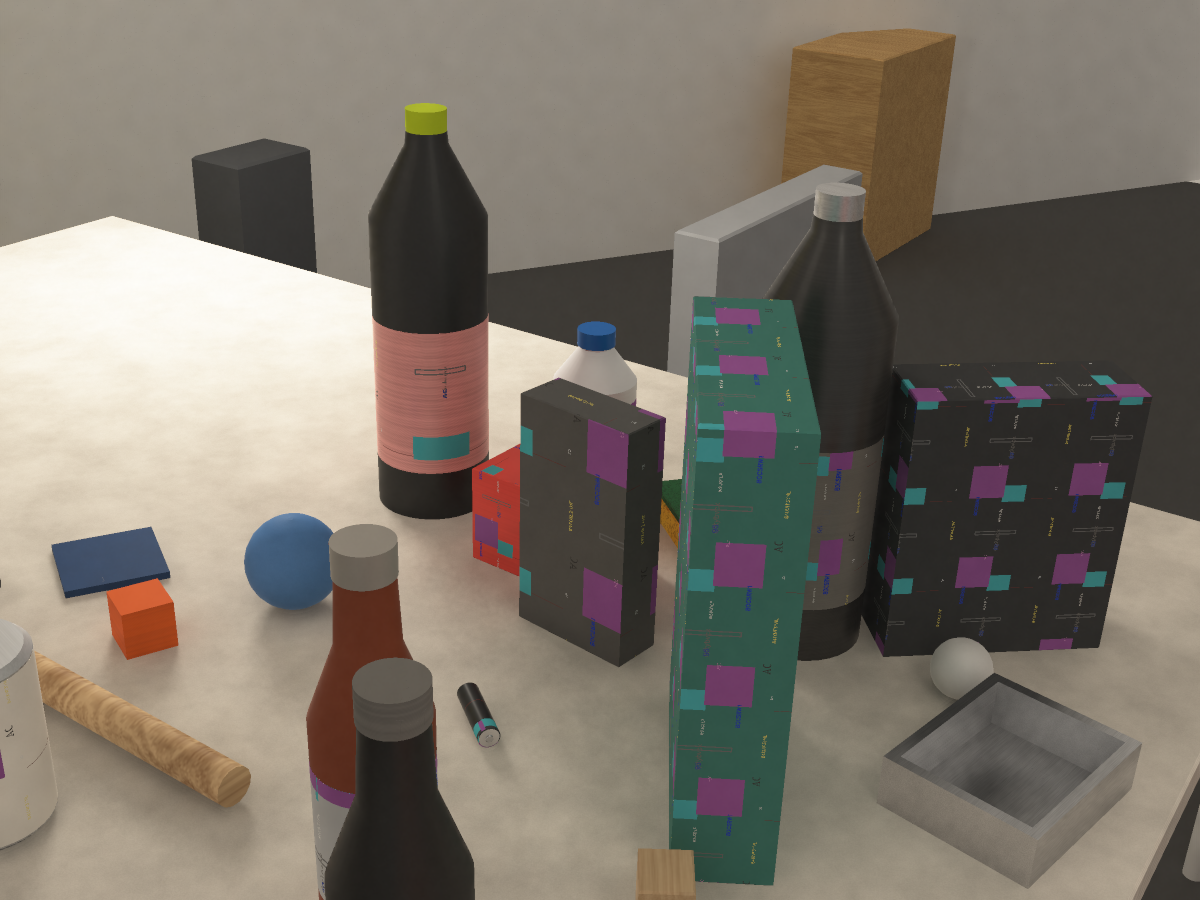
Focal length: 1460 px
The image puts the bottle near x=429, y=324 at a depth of 106.8 cm.
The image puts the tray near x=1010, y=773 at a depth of 87.1 cm.
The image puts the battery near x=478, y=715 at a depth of 88.9 cm.
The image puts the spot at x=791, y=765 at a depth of 87.7 cm.
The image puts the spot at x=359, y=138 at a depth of 354.7 cm.
